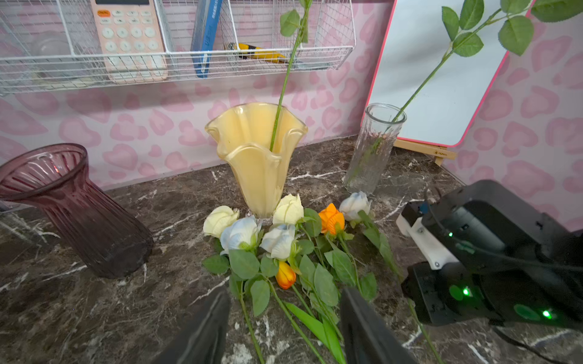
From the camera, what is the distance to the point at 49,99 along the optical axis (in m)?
0.41

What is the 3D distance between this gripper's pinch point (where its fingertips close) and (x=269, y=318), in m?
0.29

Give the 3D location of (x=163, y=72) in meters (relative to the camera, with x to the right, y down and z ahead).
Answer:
(-0.189, -0.160, 0.318)

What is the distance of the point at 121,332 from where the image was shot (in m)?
0.32

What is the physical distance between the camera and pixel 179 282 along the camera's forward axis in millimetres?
371

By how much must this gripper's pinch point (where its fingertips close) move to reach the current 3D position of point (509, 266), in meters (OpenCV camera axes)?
(0.180, 0.013, 0.068)

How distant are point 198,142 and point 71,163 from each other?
28.6cm

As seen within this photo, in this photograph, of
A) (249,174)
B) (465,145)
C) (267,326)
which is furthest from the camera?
(465,145)

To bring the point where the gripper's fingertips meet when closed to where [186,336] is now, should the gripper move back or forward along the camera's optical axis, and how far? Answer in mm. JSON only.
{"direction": "back", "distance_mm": 31}

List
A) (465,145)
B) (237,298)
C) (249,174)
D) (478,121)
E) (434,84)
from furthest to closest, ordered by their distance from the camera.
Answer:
1. (465,145)
2. (478,121)
3. (434,84)
4. (237,298)
5. (249,174)

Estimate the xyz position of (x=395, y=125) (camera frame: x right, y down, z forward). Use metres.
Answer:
(0.205, -0.097, 0.376)

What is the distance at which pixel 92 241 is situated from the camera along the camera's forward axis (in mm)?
308

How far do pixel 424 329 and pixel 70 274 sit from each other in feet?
2.06

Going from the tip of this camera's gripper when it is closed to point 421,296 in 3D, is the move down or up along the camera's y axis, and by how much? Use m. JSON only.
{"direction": "down", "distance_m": 0.085}

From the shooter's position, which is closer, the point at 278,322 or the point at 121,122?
the point at 278,322

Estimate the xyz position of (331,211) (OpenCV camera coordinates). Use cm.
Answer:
(9.5, 5.7, 41.7)

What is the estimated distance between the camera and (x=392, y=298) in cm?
35.9

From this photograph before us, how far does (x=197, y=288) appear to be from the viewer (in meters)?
0.37

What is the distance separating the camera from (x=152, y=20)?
331 mm

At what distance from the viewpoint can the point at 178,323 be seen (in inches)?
12.95

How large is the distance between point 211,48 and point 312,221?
0.34m

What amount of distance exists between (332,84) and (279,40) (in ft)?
0.63

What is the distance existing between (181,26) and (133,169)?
14.16 inches

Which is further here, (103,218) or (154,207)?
(154,207)

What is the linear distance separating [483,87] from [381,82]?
23.5 cm

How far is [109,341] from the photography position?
312mm

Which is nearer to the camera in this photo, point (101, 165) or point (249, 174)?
point (249, 174)
